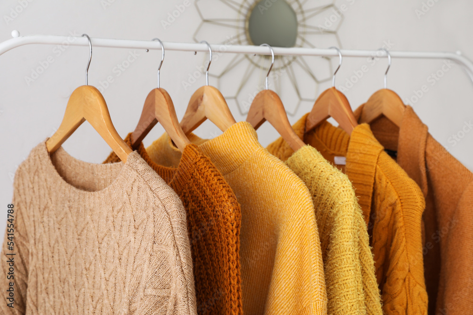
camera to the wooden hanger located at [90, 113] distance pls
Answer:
34.3 in
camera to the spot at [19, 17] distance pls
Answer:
51.2 in
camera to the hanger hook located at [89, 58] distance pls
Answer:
35.3 in
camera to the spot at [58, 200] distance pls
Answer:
34.8 in
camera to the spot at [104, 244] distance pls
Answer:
32.3 in
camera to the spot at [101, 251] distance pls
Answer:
32.5 in
